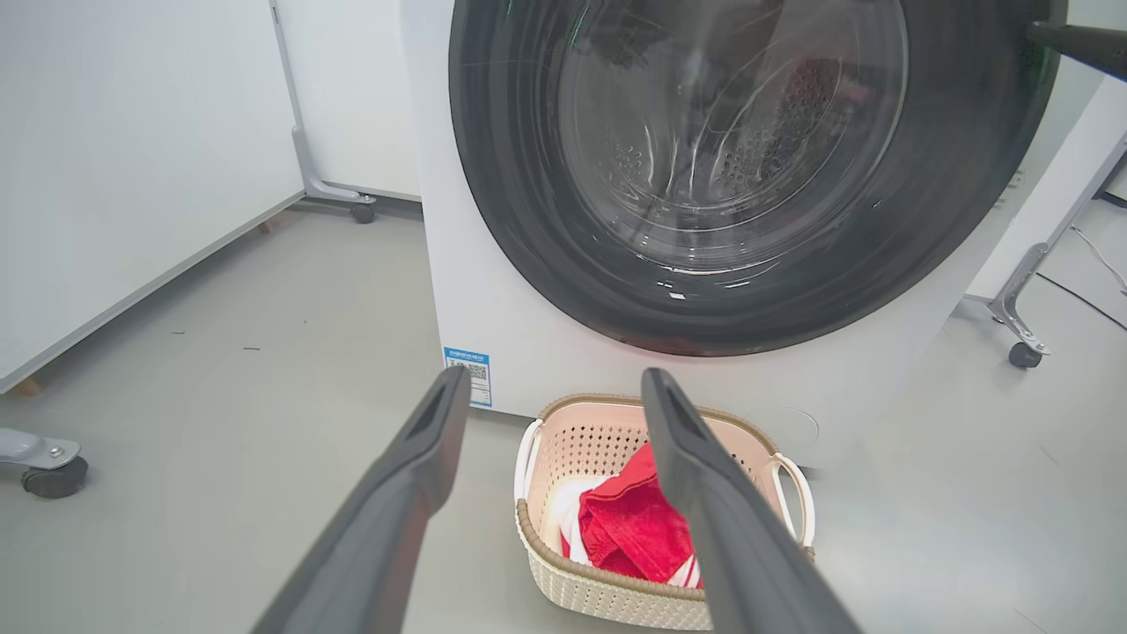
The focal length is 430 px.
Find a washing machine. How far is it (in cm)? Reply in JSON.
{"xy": [718, 168], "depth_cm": 42.4}
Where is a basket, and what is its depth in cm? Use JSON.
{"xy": [585, 437], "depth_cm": 55.5}
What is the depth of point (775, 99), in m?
0.374
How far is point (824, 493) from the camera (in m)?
0.619
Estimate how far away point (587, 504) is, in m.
0.499
